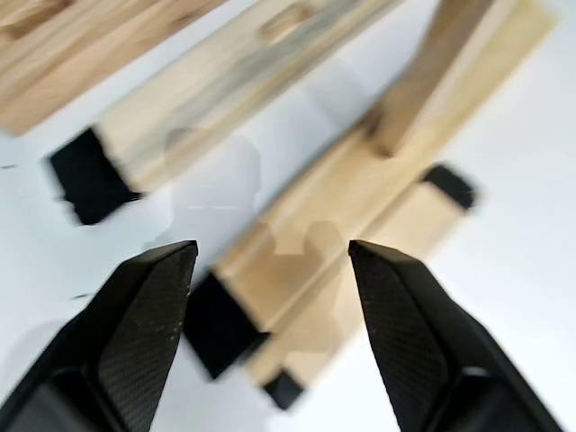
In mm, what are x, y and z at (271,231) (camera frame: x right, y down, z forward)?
(-4, 0, 126)

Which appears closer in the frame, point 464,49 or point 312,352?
point 464,49

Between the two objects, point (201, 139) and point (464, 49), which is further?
point (201, 139)

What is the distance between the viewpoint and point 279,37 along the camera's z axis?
0.448 ft

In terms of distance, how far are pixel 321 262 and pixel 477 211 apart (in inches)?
3.19

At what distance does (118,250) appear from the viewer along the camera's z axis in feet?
0.426

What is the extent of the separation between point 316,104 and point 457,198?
8.5 cm

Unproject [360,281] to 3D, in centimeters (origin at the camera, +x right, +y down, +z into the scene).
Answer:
(2.9, 1.8, 9.8)

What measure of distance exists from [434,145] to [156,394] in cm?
15.2

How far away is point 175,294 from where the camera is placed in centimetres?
8.4

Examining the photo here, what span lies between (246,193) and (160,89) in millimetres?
64

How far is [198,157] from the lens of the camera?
5.44 inches

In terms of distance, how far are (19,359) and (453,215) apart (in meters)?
0.210

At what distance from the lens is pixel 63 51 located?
12.6cm

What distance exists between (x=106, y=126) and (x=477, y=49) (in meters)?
0.153

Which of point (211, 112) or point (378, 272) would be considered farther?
point (211, 112)

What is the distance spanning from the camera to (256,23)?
0.138 m

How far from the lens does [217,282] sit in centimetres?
12.6

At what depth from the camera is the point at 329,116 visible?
0.470ft

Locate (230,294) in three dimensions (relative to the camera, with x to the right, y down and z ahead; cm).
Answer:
(-2.3, 2.9, 12.4)

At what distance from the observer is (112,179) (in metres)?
0.130
